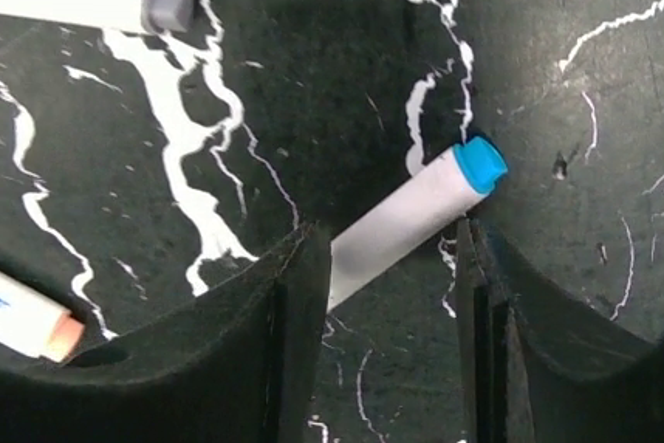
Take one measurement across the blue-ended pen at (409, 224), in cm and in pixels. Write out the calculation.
True span ≈ 1.3 cm
Endpoints: (387, 196), (423, 242)
Span in the image = √((423 - 387)² + (242 - 196)²) = 58 px
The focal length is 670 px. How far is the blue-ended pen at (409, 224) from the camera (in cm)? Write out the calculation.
Distance from the camera = focal length · true span / span in the image = 670 · 1.3 / 58 = 15.0 cm
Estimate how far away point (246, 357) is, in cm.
8.4
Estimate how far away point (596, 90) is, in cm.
14.4
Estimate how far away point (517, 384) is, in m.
0.077
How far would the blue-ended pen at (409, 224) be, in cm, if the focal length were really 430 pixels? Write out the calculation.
Distance from the camera = focal length · true span / span in the image = 430 · 1.3 / 58 = 9.6 cm
